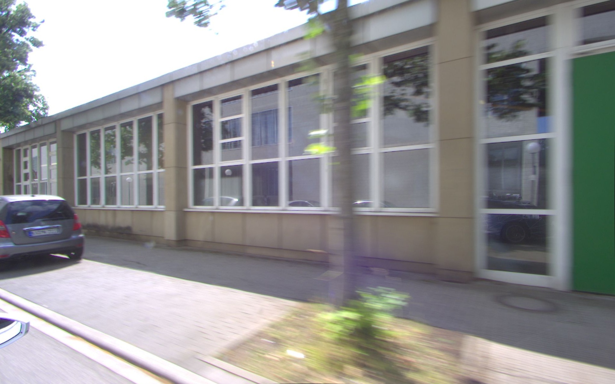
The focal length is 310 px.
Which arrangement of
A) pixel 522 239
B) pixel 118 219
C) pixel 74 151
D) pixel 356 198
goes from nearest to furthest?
pixel 356 198
pixel 522 239
pixel 118 219
pixel 74 151

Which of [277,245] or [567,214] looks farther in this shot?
[277,245]

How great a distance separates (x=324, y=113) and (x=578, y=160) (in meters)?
4.12

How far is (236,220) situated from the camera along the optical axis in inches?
326

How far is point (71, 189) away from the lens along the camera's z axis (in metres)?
13.5

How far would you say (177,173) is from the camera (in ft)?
30.1

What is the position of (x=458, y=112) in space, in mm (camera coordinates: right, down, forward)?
(2445, -1340, 5122)

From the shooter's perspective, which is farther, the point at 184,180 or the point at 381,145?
the point at 184,180

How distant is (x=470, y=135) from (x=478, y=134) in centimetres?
39

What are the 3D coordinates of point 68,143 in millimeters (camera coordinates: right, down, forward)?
(-10203, -2233, 13407)

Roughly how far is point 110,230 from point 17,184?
11.0m

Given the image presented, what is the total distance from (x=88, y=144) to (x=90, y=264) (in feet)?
26.1

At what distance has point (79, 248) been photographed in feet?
25.6

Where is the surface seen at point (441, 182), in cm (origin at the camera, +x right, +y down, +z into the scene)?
(222, -24, 521)

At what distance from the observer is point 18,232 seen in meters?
6.40

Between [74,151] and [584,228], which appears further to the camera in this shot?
[74,151]

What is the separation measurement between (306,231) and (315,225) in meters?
0.28

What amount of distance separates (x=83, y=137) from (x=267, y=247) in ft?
37.6

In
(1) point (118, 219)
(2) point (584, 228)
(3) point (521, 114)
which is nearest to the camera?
(2) point (584, 228)

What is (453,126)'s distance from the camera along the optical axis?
16.8 feet

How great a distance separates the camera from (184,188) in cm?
935

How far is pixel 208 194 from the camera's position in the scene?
984 centimetres

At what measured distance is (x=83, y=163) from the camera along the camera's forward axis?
46.0ft
